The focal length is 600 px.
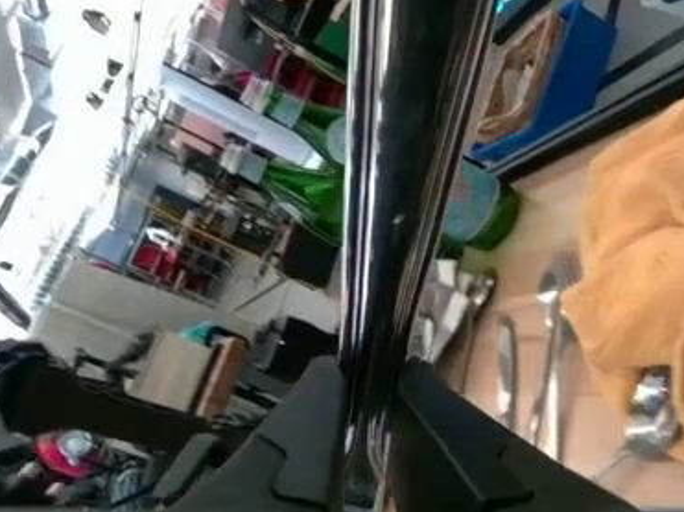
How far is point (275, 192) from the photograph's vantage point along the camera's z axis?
0.660 meters

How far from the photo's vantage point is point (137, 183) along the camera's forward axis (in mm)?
4603

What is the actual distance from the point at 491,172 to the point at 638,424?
0.385m

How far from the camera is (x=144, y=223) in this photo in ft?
15.152

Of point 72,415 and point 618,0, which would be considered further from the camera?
point 618,0

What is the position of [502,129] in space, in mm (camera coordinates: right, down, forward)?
(654, -515, 2521)

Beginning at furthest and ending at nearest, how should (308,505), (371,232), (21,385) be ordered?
(21,385), (371,232), (308,505)

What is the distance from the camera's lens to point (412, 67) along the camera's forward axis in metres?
0.071

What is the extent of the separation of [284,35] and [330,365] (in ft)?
14.788

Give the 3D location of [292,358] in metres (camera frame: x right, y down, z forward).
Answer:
(-0.221, 0.449, 2.600)

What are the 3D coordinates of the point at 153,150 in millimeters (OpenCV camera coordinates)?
(-1464, -819, 4617)

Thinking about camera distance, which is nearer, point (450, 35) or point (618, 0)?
point (450, 35)

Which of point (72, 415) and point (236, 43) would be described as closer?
point (72, 415)

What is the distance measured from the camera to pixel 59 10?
14.132 ft

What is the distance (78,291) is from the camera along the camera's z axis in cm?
435.3

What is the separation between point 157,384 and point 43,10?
11.095ft

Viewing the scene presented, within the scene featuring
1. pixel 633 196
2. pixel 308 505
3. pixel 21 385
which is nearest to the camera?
pixel 308 505

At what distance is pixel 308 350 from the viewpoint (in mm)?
2628

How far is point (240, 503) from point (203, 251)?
188.69 inches

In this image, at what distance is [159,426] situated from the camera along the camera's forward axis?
1.934 feet

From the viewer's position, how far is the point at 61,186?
4.478 m

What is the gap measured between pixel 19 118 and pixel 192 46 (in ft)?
4.659

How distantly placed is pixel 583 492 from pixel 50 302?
4765 mm
